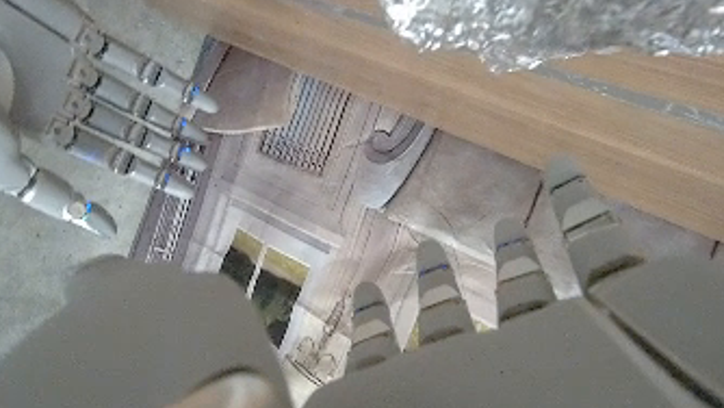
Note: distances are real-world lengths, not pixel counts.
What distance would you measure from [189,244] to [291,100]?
11.33 inches

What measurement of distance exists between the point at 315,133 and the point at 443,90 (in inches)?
12.63

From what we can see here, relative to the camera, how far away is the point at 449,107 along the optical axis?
517 mm

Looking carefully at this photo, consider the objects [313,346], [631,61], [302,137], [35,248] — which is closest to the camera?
[631,61]

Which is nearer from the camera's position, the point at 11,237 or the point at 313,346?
the point at 313,346

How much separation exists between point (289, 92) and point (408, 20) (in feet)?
2.170

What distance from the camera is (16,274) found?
86.3cm

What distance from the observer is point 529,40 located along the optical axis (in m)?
0.134

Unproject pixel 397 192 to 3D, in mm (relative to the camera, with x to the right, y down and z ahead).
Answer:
(51, -15, 670)

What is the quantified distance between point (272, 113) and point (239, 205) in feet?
0.485

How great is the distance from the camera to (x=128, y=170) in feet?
1.238

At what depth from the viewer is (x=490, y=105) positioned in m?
0.444

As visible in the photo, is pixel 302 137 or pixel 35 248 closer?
pixel 302 137

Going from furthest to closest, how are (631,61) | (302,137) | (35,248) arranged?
(35,248), (302,137), (631,61)

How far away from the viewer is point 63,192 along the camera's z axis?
1.071 feet

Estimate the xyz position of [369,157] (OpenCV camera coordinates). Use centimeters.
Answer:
(1.2, -6.2, 70.2)

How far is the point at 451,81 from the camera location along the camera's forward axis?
0.436m

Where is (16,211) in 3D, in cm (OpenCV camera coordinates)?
(-57.2, 1.2, 82.3)

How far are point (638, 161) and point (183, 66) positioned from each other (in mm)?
793

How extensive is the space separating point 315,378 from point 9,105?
18.43 inches

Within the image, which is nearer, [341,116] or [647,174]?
[647,174]

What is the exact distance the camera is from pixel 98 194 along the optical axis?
0.900 m

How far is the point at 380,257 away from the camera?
0.665 meters
